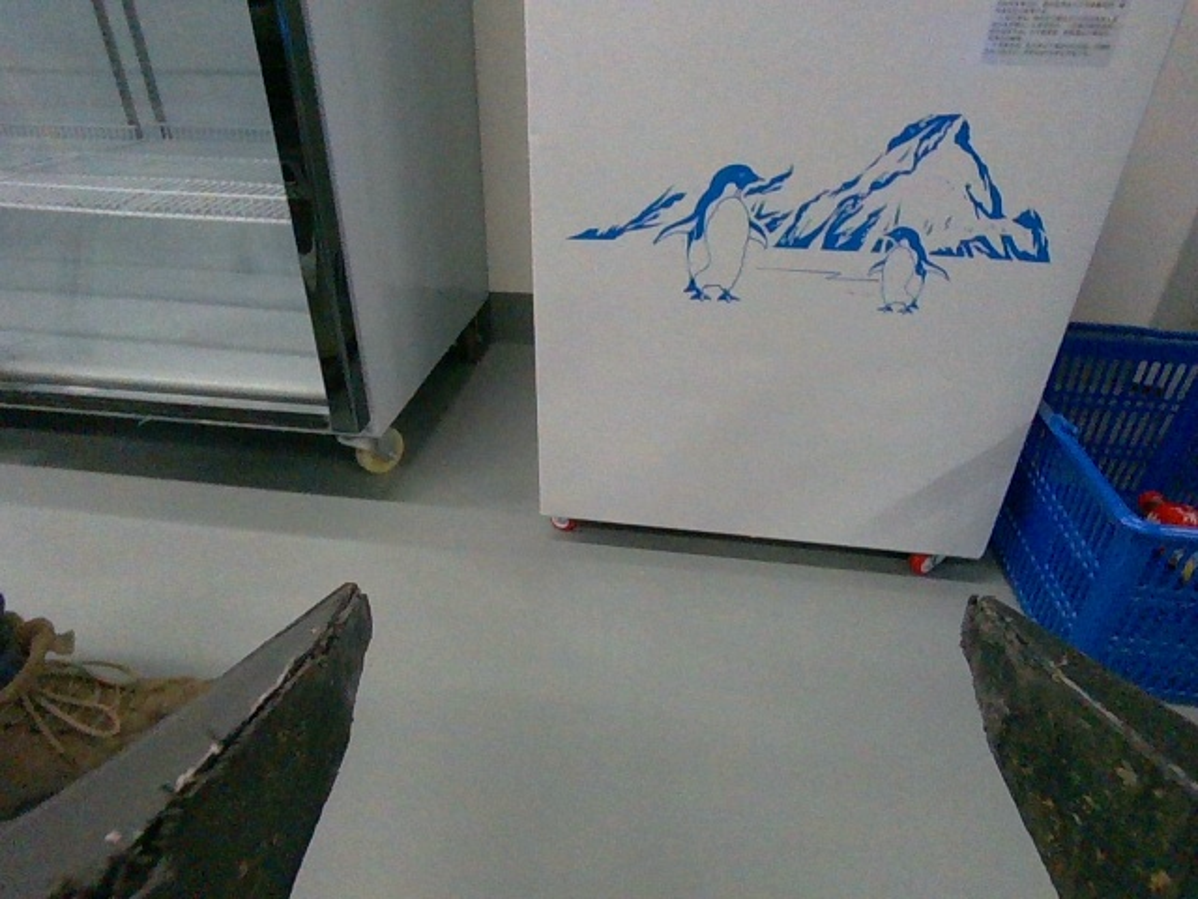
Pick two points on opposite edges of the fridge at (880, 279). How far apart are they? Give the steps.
Actual size ~ 50.9 cm
Edges: (534, 279), (1082, 279)
Size in pixels = 1082 - 534 = 548 px
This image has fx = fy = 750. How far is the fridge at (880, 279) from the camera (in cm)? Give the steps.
Distance from the camera = focal length * actual size / size in pixels = 750 * 50.9 / 548 = 69.7 cm
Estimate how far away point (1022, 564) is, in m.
0.830
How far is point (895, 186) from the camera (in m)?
0.655
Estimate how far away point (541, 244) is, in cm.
73.3
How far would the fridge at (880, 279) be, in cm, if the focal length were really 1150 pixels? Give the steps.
Distance from the camera = focal length * actual size / size in pixels = 1150 * 50.9 / 548 = 106.8 cm
